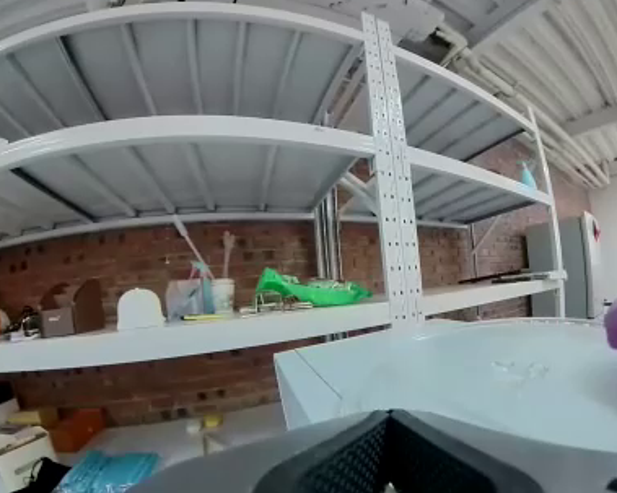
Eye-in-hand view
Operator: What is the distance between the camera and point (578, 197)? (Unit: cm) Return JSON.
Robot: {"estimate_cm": 245.1}
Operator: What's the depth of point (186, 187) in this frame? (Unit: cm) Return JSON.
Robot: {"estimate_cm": 85.9}
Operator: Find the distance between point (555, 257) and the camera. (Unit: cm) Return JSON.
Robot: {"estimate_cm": 80.1}
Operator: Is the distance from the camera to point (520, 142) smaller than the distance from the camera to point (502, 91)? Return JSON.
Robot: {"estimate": false}
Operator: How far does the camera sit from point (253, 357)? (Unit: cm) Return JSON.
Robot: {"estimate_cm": 106.2}
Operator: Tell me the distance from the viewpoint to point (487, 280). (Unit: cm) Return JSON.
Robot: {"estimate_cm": 104.5}
